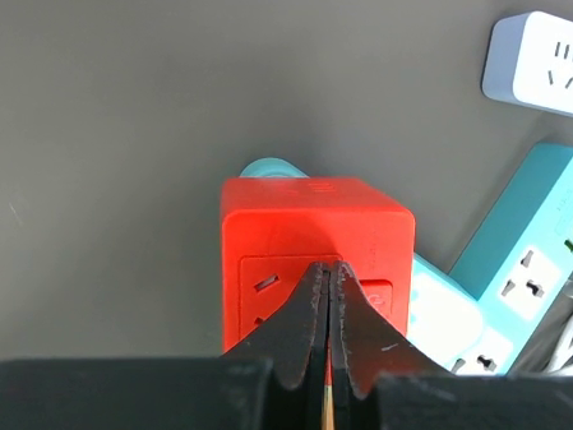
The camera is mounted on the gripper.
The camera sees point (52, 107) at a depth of 202 mm.
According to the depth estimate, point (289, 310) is 104 mm from the camera.
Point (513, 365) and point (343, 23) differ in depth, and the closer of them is point (343, 23).
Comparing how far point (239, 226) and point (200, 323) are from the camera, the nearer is point (239, 226).
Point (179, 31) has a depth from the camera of 209 mm.
